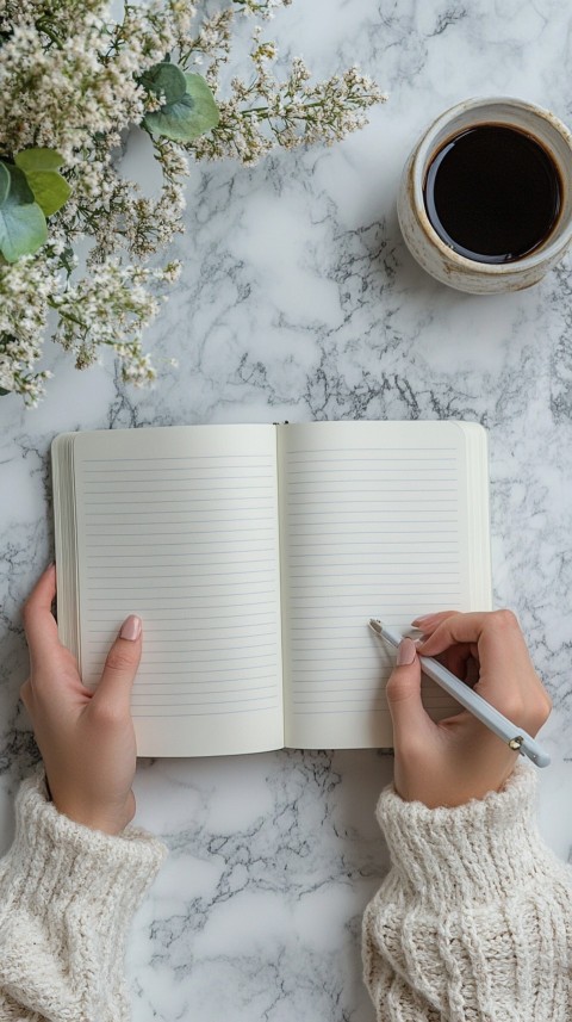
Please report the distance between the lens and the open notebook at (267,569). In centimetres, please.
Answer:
approx. 89.1 centimetres
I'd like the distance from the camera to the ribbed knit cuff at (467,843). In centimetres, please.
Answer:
approx. 85.9 centimetres
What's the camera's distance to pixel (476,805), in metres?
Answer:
approx. 0.855 metres
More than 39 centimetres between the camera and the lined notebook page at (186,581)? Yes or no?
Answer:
yes
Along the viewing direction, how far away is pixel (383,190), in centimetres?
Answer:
approx. 91.5 centimetres
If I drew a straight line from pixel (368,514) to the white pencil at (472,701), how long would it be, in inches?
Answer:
approx. 5.5 inches
